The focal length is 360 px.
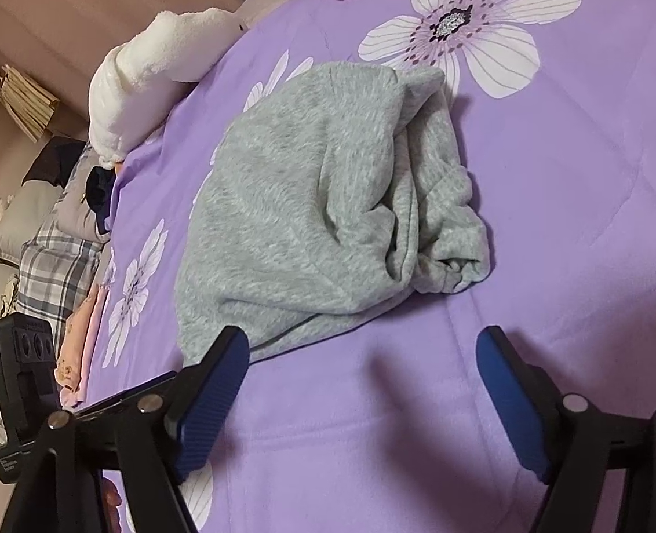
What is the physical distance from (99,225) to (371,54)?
2.986ft

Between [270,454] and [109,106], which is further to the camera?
[109,106]

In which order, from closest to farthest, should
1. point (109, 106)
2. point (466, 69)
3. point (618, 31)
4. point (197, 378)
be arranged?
point (197, 378) → point (618, 31) → point (466, 69) → point (109, 106)

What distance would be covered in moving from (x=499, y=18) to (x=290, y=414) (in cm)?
30.4

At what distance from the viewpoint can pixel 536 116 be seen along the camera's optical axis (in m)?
0.150

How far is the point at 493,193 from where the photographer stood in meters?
0.153

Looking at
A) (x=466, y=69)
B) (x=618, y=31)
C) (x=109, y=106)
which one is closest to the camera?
(x=618, y=31)

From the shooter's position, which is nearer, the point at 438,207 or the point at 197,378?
the point at 197,378

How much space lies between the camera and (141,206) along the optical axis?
674mm

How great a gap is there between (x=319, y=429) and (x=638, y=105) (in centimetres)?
22.4

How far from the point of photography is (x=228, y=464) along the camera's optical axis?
200 millimetres

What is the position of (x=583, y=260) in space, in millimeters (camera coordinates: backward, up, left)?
(-111, 0, -97)

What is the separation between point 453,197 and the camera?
0.148 meters

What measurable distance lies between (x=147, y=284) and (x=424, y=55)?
463 mm

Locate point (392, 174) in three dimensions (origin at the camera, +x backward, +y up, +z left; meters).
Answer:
(-0.158, 0.042, -0.029)

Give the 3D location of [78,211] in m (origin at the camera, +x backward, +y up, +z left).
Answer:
(-0.961, 0.161, 0.834)

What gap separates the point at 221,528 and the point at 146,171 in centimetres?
71.4

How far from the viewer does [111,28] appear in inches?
42.00

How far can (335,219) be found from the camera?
170mm

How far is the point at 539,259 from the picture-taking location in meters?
0.125

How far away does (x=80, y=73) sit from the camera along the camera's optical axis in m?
1.209

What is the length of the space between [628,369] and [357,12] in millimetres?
446

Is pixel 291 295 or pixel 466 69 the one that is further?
pixel 466 69
